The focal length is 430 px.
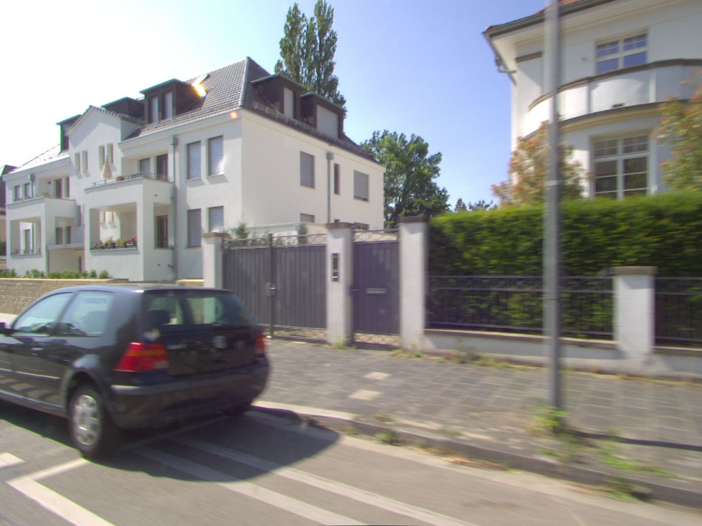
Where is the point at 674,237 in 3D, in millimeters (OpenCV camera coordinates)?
(4203, -316, 5441)

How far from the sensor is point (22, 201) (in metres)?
26.5

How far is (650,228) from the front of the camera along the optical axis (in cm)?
559

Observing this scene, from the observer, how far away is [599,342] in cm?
584

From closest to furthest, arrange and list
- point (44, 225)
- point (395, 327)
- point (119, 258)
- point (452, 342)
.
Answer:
point (452, 342) < point (395, 327) < point (119, 258) < point (44, 225)

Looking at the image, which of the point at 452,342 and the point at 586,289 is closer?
the point at 586,289

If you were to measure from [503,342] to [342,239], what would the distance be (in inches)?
133

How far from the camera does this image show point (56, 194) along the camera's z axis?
2868 centimetres

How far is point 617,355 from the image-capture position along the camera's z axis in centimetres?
559

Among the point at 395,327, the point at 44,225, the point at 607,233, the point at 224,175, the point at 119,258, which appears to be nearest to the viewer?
the point at 607,233

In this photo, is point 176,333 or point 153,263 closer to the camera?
point 176,333

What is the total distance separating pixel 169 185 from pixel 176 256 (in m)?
3.21

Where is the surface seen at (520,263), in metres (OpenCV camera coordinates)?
(2.61, 0.00, 6.52)

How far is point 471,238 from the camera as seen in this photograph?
701 cm

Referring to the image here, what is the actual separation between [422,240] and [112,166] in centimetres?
2029

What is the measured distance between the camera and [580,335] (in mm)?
5987

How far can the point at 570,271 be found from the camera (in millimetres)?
6091

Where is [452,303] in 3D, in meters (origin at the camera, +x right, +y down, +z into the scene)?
(1.70, 0.66, 7.12)

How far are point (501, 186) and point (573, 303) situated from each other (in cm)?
404

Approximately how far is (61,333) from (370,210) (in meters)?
23.3

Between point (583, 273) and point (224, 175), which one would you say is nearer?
point (583, 273)

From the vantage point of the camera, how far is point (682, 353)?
17.0 ft

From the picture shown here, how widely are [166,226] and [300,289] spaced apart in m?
16.0
